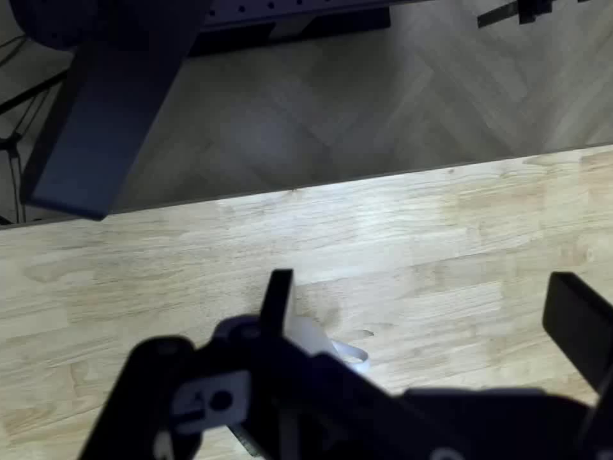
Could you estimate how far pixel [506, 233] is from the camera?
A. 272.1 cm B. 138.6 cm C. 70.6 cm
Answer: C
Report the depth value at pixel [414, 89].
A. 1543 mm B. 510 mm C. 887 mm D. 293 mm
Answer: A
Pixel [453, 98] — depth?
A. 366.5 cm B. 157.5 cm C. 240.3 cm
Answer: B
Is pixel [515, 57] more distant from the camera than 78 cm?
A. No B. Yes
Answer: B
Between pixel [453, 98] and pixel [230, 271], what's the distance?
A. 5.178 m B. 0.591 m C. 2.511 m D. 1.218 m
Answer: D
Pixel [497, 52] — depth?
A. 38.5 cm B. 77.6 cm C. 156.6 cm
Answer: C
